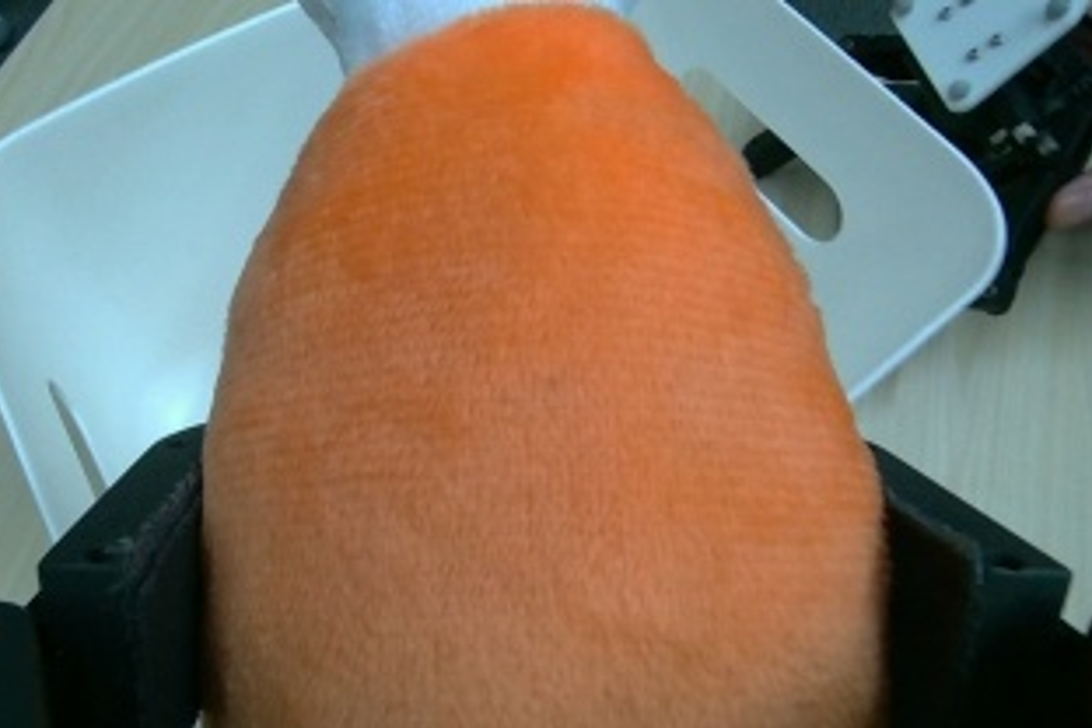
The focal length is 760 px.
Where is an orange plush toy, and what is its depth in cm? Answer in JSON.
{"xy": [540, 502], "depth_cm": 6.4}
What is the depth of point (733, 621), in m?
0.063
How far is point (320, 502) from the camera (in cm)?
6.8
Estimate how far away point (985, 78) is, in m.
0.270
